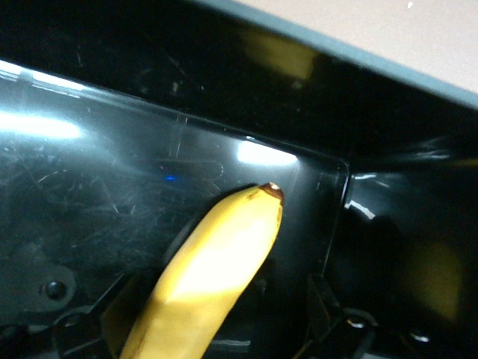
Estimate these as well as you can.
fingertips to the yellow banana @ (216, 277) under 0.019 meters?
no

